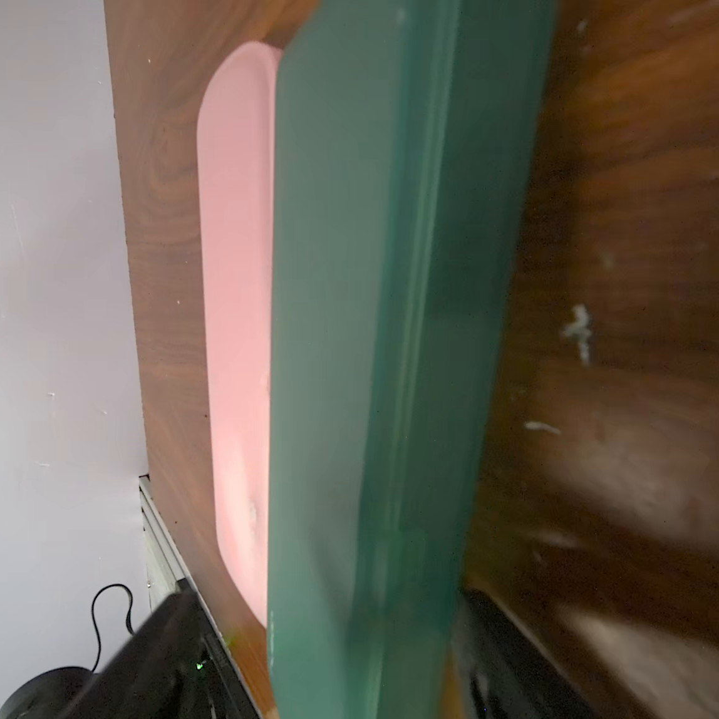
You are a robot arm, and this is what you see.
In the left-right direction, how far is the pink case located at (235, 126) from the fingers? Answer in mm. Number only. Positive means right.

-33

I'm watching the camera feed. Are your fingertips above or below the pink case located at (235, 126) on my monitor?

below

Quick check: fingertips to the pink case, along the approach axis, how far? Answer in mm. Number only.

119

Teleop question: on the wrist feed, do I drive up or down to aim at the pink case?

up

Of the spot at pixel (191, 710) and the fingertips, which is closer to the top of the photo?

the fingertips

